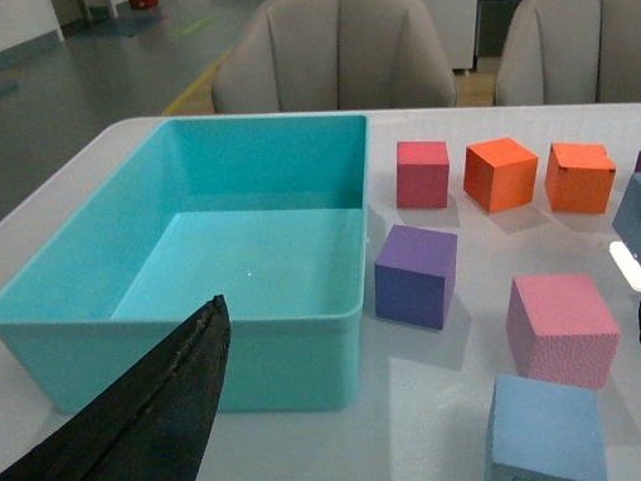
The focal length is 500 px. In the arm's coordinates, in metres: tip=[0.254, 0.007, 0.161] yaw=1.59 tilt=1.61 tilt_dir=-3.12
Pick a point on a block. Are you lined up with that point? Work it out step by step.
Block: at (416, 263)
Where the gripper would land if lowered straight down: below the picture
Gap right in the picture ≈ 0.029 m
Gap up in the picture ≈ 0.245 m
Picture right, in the arm's axes = (cos(yaw), sin(yaw)) = (cos(1.59), sin(1.59)) = (-0.019, 1.000)
Picture up, in the arm's axes = (-sin(yaw), cos(yaw)) = (-1.000, -0.019)
Move = gap right × picture right + gap up × picture up = 0.029 × (-0.019, 1.000) + 0.245 × (-1.000, -0.019) = (-0.246, 0.024) m
Goal = tip + move = (0.254, 0.007) + (-0.246, 0.024) = (0.008, 0.031) m
Distance to move = √((-0.246)² + 0.024²) = 0.247 m
Lined up (within 0.02 m)? 0.247 ≥ 0.02, so no
